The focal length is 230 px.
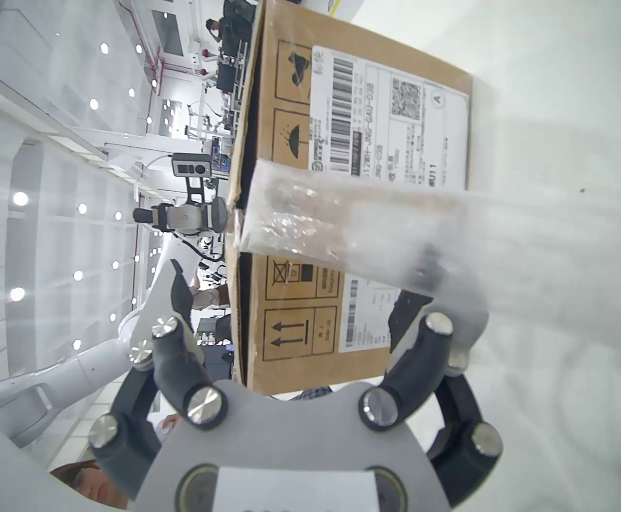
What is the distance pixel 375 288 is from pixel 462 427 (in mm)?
93

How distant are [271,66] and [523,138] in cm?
15.8

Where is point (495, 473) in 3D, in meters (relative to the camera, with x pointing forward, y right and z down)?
(0.135, 0.132, 0.158)

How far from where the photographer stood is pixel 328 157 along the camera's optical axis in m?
0.132

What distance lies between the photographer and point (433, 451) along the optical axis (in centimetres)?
6.5

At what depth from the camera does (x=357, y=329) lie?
0.495ft

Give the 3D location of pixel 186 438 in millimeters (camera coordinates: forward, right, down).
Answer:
(50, -27, 45)

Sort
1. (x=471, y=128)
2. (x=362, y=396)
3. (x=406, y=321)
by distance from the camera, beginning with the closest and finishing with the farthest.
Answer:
(x=362, y=396)
(x=406, y=321)
(x=471, y=128)

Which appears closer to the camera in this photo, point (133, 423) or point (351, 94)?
point (133, 423)

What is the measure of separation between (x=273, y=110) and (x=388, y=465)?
5.71 inches

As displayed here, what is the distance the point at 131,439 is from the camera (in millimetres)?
57

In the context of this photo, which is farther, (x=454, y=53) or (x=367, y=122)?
(x=454, y=53)

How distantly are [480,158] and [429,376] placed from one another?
0.554ft

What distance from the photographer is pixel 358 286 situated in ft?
0.483

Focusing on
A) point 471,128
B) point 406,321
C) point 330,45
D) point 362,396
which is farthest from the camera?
point 471,128

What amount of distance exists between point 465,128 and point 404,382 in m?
0.187

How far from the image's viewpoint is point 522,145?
0.439ft

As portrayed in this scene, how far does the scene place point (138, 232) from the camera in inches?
244.77

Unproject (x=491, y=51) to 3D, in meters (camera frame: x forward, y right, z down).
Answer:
(0.148, 0.134, -0.137)

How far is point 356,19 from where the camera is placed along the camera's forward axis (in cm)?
33.9

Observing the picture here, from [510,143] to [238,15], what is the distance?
4245mm

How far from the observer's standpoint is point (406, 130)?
0.483ft

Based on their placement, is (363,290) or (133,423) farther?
(363,290)
